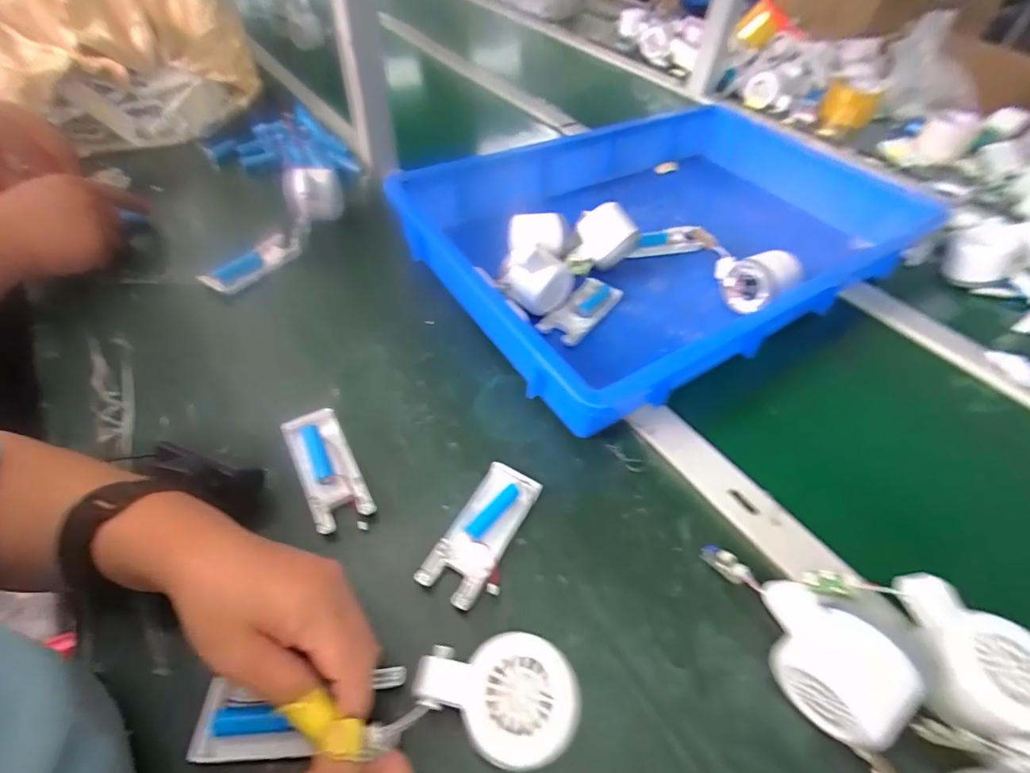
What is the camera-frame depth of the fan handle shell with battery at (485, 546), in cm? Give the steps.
Edges: (536, 480), (450, 602)
Real size parallel to the image plane ≈ 10.8 cm
Apparent size = √((536 - 450)² + (602 - 480)²) = 149 px
Focal length ≈ 470 px
Distance = focal length · real size / apparent size = 470 · 10.8 / 149 = 34.1 cm
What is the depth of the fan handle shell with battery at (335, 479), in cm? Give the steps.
Edges: (320, 409), (363, 530)
Real size parallel to the image plane ≈ 10.1 cm
Apparent size = √((363 - 320)² + (530 - 409)²) = 128 px
Distance = focal length · real size / apparent size = 470 · 10.1 / 128 = 37.1 cm
